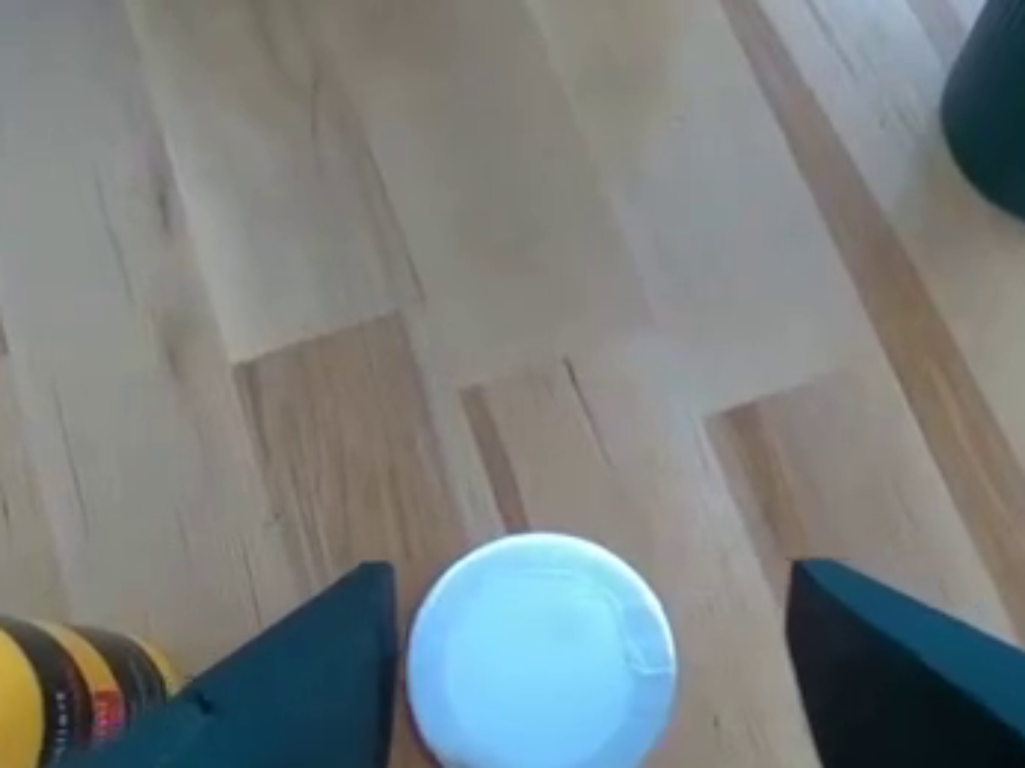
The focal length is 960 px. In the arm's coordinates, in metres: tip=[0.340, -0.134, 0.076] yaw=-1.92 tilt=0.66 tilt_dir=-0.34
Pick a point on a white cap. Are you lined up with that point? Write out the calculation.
White cap: pixel (543, 665)
Going straight down, the gripper lands at: (611, 591)
Offset right in the picture ≈ -0.008 m
Offset up in the picture ≈ -0.009 m
Picture right, in the arm's axes = (cos(yaw), sin(yaw)) = (cos(-1.92), sin(-1.92)) = (-0.342, -0.940)
Picture up, in the arm's axes = (-sin(yaw), cos(yaw)) = (0.940, -0.342)
Move = offset right × picture right + offset up × picture up = -0.008 × (-0.342, -0.940) + (-0.009) × (0.940, -0.342) = (-0.006, 0.011) m
Target = tip + move = (0.340, -0.134) + (-0.006, 0.011) = (0.334, -0.123) m
Distance to move = √((-0.006)² + 0.011²) = 0.013 m
Lined up (within 0.02 m)? 0.013 < 0.02, so yes
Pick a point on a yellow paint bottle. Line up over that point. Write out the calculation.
Yellow paint bottle: pixel (42, 683)
Going straight down, the gripper lands at: (611, 591)
Offset right in the picture ≈ -0.076 m
Offset up in the picture ≈ -0.010 m
Picture right, in the arm's axes = (cos(yaw), sin(yaw)) = (cos(-1.92), sin(-1.92)) = (-0.342, -0.940)
Picture up, in the arm's axes = (-sin(yaw), cos(yaw)) = (0.940, -0.342)
Move = offset right × picture right + offset up × picture up = -0.076 × (-0.342, -0.940) + (-0.010) × (0.940, -0.342) = (0.017, 0.075) m
Target = tip + move = (0.340, -0.134) + (0.017, 0.075) = (0.357, -0.059) m
Distance to move = √(0.017² + 0.075²) = 0.077 m
Already lined up (within 0.02 m)? 0.077 ≥ 0.02, so no
